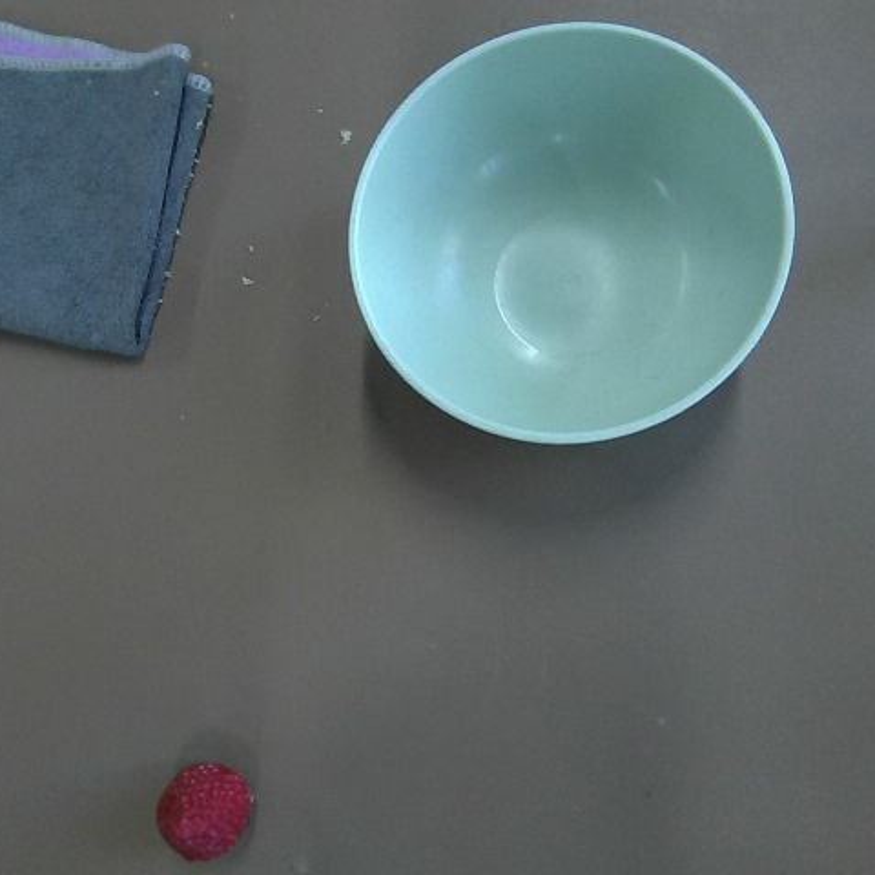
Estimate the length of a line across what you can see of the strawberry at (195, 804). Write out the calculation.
Real span ≈ 3.0 cm
Edges: (167, 786), (242, 835)
Span in the image = √((242 - 167)² + (835 - 786)²) = 90 px
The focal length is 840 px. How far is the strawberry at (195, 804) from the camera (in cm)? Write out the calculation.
Distance from the camera = focal length · real span / span in the image = 840 · 3.0 / 90 = 28.0 cm
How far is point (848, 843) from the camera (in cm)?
27.1
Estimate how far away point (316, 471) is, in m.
0.319
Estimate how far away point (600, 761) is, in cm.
28.7
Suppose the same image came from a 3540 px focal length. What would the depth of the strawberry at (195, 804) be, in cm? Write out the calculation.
Distance from the camera = focal length · real span / span in the image = 3540 · 3.0 / 90 = 118.0 cm
